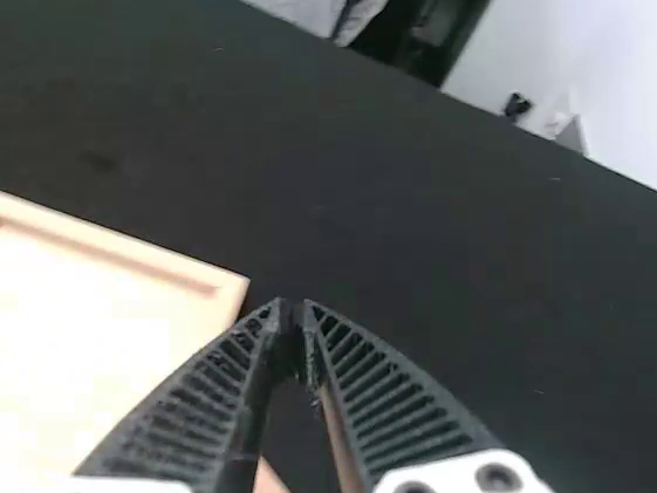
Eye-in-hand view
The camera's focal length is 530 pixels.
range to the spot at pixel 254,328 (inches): 4.6
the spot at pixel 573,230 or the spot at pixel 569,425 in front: spot at pixel 569,425
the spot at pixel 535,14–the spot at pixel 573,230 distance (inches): 44.2
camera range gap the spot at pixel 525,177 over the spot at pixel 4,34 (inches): 3.4
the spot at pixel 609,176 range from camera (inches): 17.3
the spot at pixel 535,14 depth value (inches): 50.8
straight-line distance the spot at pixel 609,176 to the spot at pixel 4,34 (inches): 17.6
